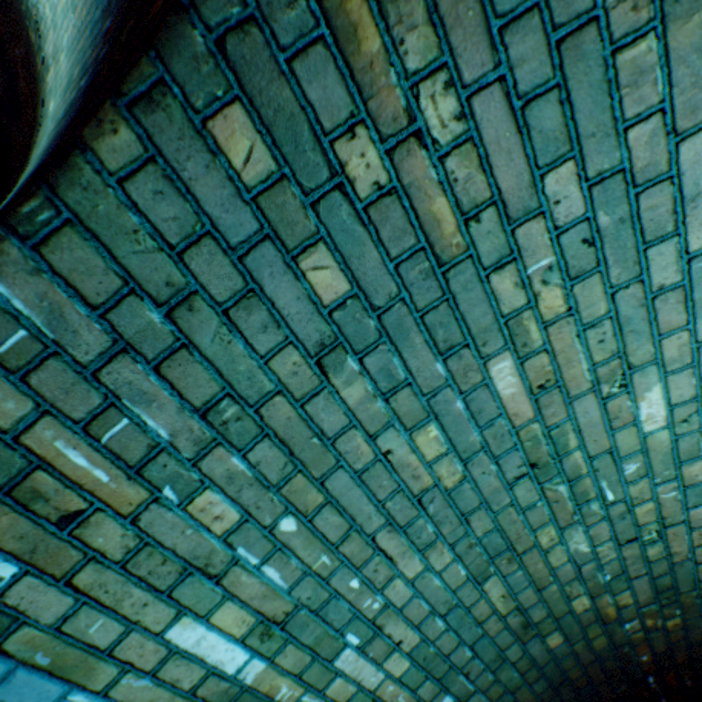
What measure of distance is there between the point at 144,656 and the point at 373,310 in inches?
41.1

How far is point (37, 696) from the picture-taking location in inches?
41.3

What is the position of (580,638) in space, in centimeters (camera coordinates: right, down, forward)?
(111, 140, 238)

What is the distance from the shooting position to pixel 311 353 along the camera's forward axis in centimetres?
116

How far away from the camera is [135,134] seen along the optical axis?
0.85m

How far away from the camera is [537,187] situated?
3.74 ft

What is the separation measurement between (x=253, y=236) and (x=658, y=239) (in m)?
0.98

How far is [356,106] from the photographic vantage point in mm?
969

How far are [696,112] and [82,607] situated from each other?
5.62 ft

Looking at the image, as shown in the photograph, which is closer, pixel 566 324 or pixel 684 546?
pixel 566 324

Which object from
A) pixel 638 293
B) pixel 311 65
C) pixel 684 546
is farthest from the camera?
pixel 684 546

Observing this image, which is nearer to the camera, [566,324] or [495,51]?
[495,51]

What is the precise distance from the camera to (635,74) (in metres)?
1.04

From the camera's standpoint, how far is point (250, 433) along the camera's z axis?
3.82ft

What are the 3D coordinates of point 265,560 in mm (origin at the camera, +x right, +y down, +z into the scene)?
(-235, 576, 1308)

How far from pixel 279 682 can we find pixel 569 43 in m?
1.81

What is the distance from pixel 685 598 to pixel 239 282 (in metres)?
2.64

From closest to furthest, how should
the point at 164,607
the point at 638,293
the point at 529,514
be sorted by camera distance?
the point at 164,607 < the point at 638,293 < the point at 529,514

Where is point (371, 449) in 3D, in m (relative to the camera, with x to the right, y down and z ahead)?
(0.06, 0.28, 1.36)

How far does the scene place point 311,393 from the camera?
121cm

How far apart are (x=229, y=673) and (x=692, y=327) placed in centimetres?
163

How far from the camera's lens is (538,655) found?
2297 millimetres

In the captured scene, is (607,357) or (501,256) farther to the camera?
(607,357)
